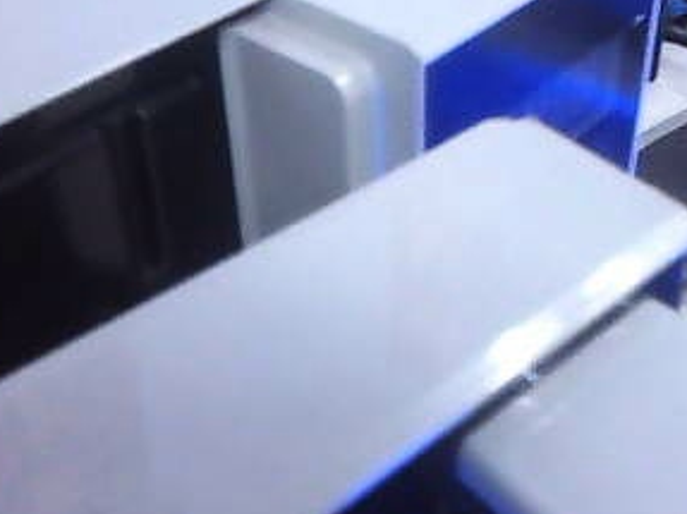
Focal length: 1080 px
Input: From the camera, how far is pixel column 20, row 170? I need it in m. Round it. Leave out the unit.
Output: 0.15
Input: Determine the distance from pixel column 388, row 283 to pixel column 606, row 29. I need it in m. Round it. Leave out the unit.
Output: 0.10
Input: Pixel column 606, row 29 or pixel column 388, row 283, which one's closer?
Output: pixel column 388, row 283
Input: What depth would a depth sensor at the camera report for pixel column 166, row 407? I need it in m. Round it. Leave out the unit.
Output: 0.11
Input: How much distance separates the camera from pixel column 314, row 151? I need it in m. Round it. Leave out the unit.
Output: 0.17
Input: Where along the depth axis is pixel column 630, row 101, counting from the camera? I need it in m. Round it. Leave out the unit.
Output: 0.22
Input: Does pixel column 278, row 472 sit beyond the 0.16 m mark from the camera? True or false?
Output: False
